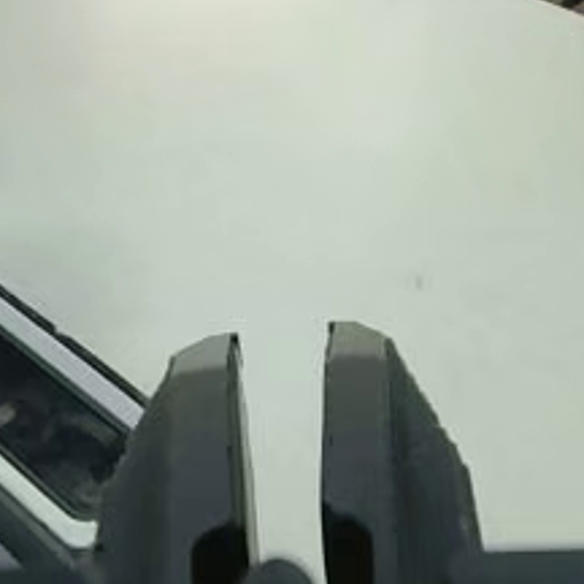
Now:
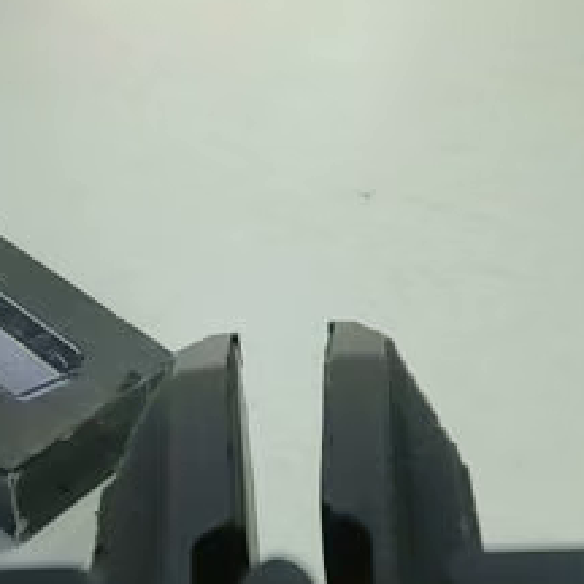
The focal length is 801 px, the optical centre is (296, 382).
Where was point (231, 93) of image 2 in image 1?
[274, 169]
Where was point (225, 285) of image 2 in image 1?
[269, 370]
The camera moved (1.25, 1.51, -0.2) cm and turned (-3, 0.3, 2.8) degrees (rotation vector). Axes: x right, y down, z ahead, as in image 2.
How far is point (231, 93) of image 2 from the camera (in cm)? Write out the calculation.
Same point in image 1: (274, 169)
Lens distortion: small
Corrected for the turn = (274, 169) rotated by (3, -0.3, -2.8) degrees = (258, 125)
Parallax in y = 125 - 93 = 32 px
Pixels from centre = 125 - 382 = -257 px
Depth = (focal length * move down - pixels from centre * move ahead) / parallax = (801 * 1.51 - (-257) * (-0.2)) / 32 = (1209.51 - 51.4) / 32 = 1158.11 / 32 = 36.2 cm
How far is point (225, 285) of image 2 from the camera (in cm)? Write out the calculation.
Same point in image 1: (269, 370)
Lens distortion: small
Corrected for the turn = (269, 370) rotated by (3, -0.3, -2.8) degrees = (263, 329)
Parallax in y = 329 - 285 = 44 px
Pixels from centre = 329 - 382 = -53 px
Depth = (focal length * move down - pixels from centre * move ahead) / parallax = (801 * 1.51 - (-53) * (-0.2)) / 44 = (1209.51 - 10.6) / 44 = 1198.91 / 44 = 27.2 cm
